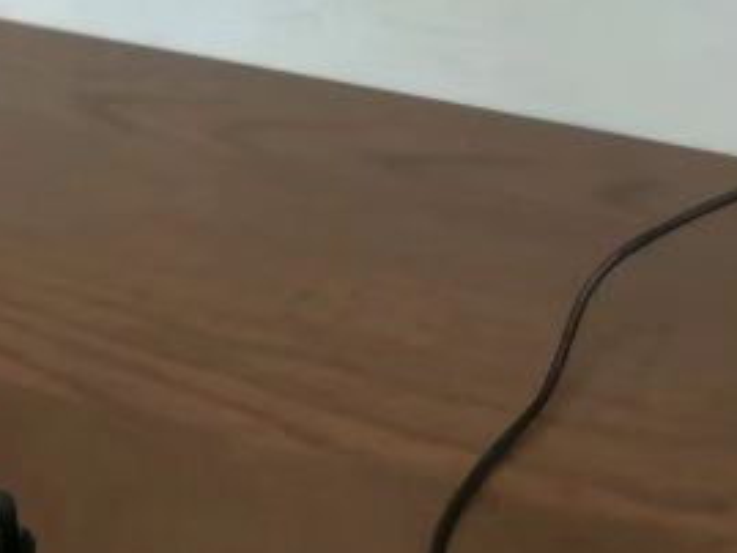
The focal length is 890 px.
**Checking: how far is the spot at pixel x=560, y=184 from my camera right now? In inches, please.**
Approximately 20.8 in.

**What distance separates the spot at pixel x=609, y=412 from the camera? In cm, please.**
36.4 cm from the camera.

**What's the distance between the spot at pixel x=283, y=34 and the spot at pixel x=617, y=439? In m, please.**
0.392 m or so.

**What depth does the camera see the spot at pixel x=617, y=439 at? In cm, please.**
About 35.2 cm from the camera.

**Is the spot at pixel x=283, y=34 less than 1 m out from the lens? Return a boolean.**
true

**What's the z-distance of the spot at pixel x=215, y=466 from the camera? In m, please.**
The camera is 0.330 m from the spot at pixel x=215, y=466.

